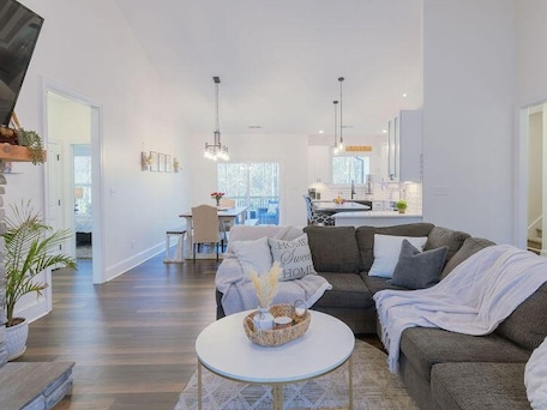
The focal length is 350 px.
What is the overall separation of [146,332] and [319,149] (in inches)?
285

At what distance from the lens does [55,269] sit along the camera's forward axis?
527cm

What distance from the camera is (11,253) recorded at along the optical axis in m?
2.80

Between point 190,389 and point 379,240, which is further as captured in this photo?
point 379,240

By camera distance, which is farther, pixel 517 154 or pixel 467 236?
pixel 517 154

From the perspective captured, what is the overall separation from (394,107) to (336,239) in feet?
16.8

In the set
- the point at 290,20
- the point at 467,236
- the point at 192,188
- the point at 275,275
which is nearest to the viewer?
the point at 275,275

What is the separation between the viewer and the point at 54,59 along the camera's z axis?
12.0 feet

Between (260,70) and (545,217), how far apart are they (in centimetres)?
520

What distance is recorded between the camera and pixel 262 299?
1944mm

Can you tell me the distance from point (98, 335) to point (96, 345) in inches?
8.6

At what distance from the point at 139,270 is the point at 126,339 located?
2.38 m

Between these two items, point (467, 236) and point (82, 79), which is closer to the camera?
point (467, 236)

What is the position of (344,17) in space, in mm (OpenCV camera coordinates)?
(986, -2583, 4625)

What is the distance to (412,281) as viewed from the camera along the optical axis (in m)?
2.76

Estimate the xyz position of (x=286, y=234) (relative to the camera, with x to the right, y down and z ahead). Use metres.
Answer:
(0.13, 0.28, 3.46)

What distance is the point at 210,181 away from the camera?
9.39 m

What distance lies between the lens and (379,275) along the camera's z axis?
3.07m

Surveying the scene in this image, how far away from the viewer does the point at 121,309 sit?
3717mm

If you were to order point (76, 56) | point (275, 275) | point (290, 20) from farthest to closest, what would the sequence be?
point (290, 20) > point (76, 56) > point (275, 275)

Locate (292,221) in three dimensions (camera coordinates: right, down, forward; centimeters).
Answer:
(52, 42, 942)

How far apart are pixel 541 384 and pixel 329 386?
4.21 ft

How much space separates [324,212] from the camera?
6.56 m
